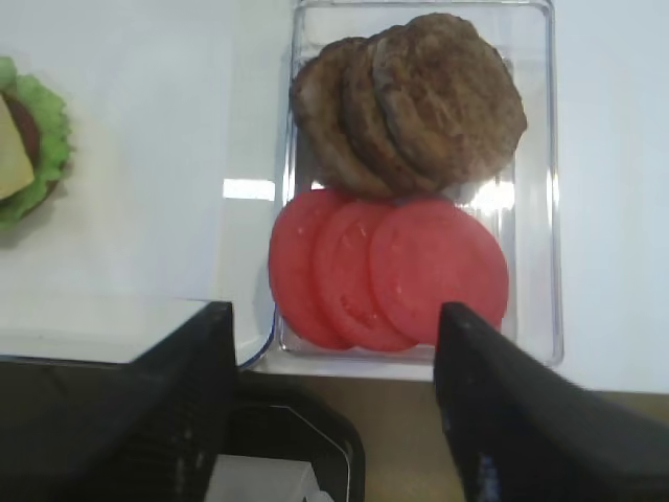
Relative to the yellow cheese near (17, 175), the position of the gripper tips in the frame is lower.
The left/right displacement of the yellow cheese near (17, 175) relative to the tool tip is 16.2 cm left.
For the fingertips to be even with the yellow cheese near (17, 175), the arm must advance 15.2 cm.
